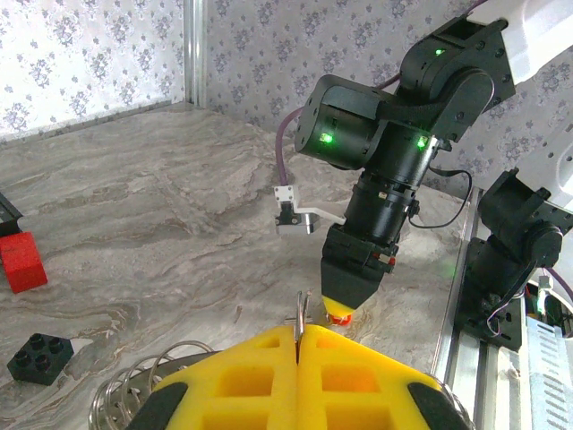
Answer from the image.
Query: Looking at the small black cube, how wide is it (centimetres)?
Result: About 3.7 centimetres.
